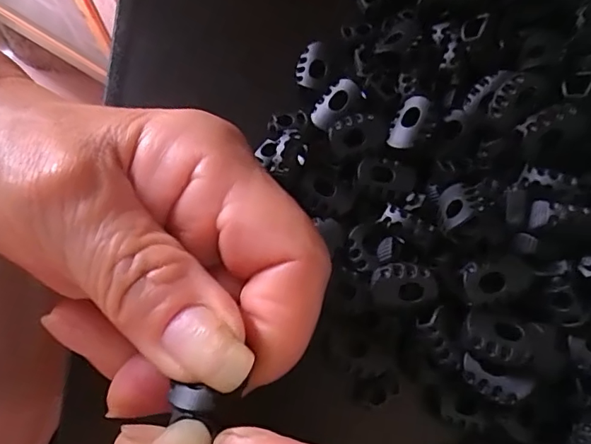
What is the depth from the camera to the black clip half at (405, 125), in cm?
17.9
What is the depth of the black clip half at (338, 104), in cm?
18.9
